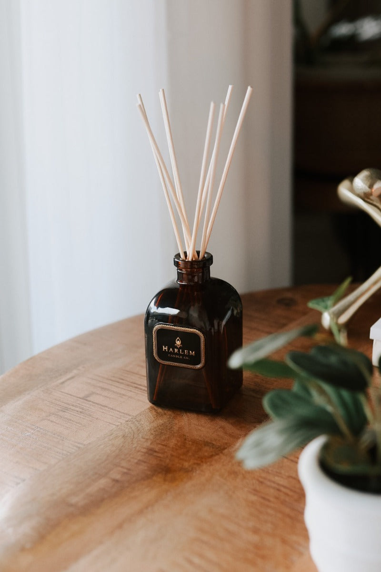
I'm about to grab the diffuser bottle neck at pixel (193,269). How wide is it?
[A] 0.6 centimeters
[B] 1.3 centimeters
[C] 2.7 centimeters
C
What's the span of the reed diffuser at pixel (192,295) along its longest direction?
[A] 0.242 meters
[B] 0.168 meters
A
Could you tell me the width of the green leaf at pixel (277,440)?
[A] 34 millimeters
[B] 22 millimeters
B
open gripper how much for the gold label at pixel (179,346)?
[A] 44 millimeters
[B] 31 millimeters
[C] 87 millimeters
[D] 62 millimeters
A
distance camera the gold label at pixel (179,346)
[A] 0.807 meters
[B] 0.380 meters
A
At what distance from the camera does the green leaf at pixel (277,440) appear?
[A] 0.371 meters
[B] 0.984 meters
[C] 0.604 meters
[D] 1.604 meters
C
